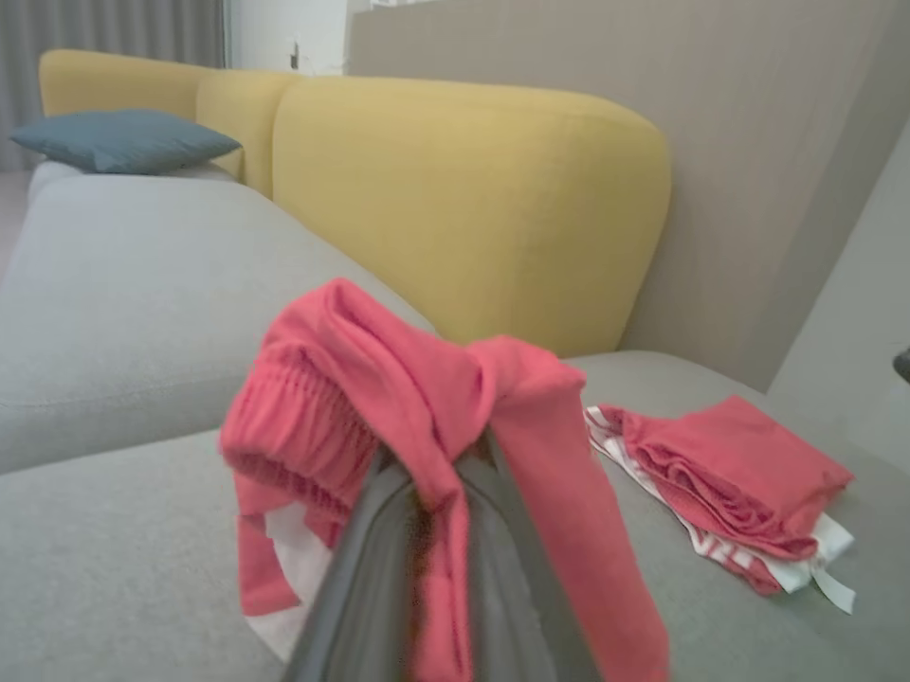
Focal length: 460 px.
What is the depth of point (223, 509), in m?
0.293
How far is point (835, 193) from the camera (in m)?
0.631
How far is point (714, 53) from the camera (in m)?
0.662
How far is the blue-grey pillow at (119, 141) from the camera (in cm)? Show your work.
Physical size ~ 63.7 cm
Opposite edges: (14, 141), (236, 141)
Apparent size = 236 - 14 = 222 px
Distance from the camera = focal length * physical size / apparent size = 460 * 63.7 / 222 = 132.0 cm
